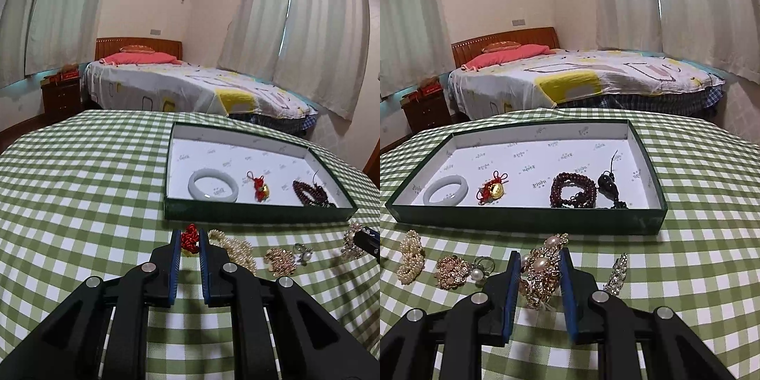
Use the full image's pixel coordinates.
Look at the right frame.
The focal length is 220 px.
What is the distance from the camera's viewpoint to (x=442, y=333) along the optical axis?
0.172 feet

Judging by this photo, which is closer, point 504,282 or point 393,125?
point 504,282

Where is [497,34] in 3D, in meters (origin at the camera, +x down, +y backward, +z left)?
(-1.871, -1.939, 0.761)

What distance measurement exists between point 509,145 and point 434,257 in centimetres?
23.0

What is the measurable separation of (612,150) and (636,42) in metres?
1.758

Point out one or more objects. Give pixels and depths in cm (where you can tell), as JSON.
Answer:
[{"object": "bed", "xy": [580, 77], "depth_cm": 58.1}, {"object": "black pendant", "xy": [606, 183], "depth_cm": 23.6}, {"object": "silver brooch", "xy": [616, 274], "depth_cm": 15.7}, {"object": "gold flower brooch", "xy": [453, 272], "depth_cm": 16.1}, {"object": "pearl ring", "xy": [480, 269]}, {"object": "nightstand", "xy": [426, 113], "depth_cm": 167.6}]

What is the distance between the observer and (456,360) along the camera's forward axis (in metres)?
0.039

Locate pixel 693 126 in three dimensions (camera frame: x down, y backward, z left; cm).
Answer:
(-16.0, -45.4, -31.1)

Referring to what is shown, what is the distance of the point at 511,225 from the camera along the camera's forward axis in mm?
198

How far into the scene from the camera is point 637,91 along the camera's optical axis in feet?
2.368

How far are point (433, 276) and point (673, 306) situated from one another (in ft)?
0.711

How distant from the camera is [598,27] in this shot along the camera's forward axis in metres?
1.696

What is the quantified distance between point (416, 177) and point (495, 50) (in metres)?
2.132

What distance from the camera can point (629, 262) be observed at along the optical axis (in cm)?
17.3

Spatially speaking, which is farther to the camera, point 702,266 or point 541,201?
point 541,201

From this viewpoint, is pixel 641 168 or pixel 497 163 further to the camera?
pixel 497 163

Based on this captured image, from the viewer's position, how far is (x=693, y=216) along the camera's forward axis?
0.209 metres

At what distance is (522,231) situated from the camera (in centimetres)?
20.3
